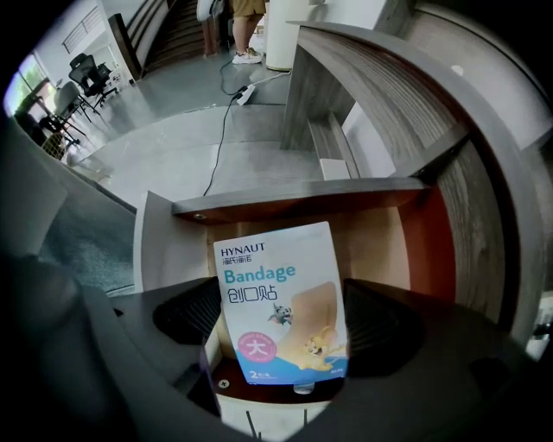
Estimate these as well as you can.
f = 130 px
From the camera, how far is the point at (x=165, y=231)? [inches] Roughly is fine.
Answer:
That's 4 inches.
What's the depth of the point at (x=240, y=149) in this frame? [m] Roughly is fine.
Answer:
Its depth is about 0.83 meters.
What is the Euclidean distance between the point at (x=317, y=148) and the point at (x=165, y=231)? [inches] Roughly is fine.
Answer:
It comes to 25 inches.
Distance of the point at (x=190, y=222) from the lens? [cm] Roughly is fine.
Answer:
The camera is 13 centimeters from the point at (x=190, y=222).
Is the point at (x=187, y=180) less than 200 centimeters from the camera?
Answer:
yes
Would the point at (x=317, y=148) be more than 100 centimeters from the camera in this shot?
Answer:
no
